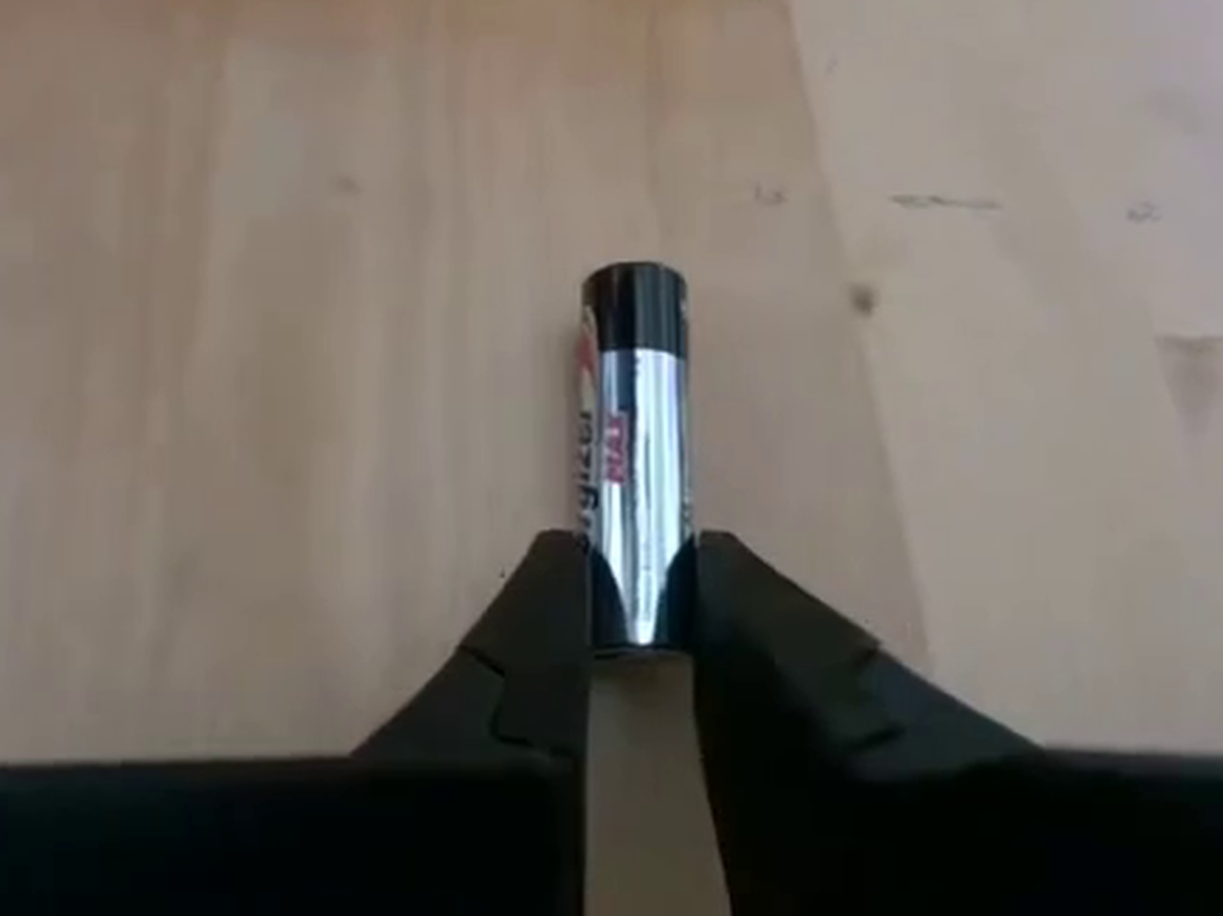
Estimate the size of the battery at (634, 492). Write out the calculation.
Actual span ≈ 4.6 cm
Opposite edges: (629, 263), (639, 649)
Span in pixels = √((639 − 629)² + (649 − 263)²) = 386 px
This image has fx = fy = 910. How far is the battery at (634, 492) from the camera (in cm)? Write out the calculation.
Distance from the camera = focal length × actual span / span in pixels = 910 × 4.6 / 386 = 10.8 cm
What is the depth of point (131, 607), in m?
0.100
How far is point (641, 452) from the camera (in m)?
0.104
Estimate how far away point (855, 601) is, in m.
0.109
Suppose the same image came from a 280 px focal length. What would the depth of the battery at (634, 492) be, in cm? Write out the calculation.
Distance from the camera = focal length × actual span / span in pixels = 280 × 4.6 / 386 = 3.3 cm
